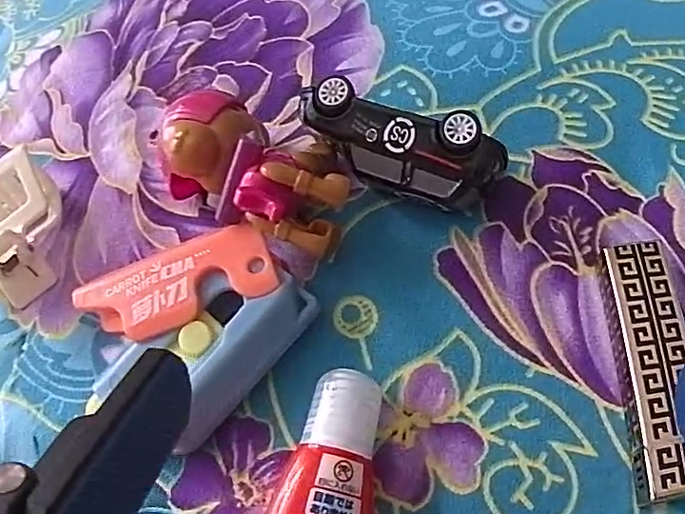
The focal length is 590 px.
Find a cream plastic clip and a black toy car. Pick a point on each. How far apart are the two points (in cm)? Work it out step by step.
Cream plastic clip: at (2, 209), depth ≈ 17.6 cm
Black toy car: at (441, 162), depth ≈ 17.8 cm
Gap across the image ≈ 16.4 cm
Depth gap = 17.8 - 17.6 = 0.2 cm
Distance = sqrt(gap across the image^2 + depth gap^2) = sqrt(16.4^2 + 0.2^2) = 16.4 cm
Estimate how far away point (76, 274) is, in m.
0.19
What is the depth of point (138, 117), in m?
0.23
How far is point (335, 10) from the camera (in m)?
0.26
